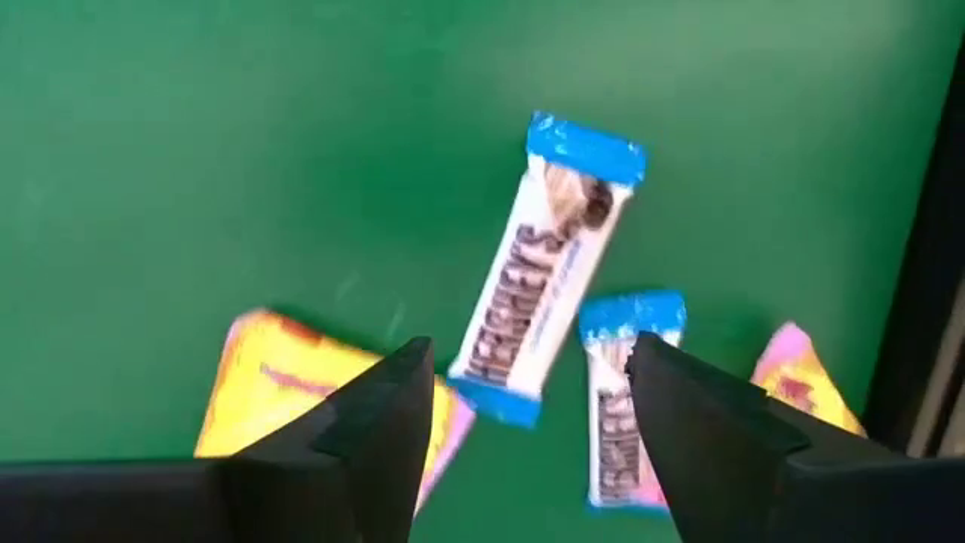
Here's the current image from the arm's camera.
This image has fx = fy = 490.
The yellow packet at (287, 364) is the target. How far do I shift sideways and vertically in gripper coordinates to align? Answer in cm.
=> Left 7.0 cm, down 2.0 cm
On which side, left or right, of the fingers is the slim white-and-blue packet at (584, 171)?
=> Right
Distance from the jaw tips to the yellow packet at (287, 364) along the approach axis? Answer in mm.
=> About 29 mm
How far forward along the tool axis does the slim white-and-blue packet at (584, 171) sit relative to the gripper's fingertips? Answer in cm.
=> About 3.5 cm
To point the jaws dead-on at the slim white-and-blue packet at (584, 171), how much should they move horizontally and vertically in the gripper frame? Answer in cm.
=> Right 1.5 cm, up 3.5 cm
